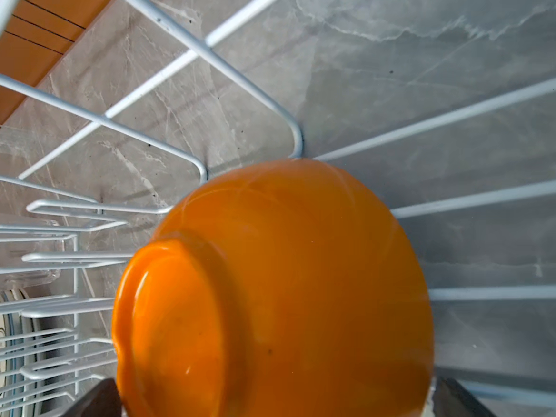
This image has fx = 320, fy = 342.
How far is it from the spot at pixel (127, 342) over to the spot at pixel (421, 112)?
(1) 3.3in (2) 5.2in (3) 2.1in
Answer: (2) 5.2in
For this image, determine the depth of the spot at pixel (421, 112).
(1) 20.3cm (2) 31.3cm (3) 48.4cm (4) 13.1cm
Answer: (4) 13.1cm
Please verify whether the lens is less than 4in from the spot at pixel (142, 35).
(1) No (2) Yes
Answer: (1) No
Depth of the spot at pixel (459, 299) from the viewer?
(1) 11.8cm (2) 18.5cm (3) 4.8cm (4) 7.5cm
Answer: (1) 11.8cm
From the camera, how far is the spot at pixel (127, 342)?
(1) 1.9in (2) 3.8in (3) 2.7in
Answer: (2) 3.8in
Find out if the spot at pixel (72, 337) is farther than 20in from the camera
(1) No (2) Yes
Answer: (1) No
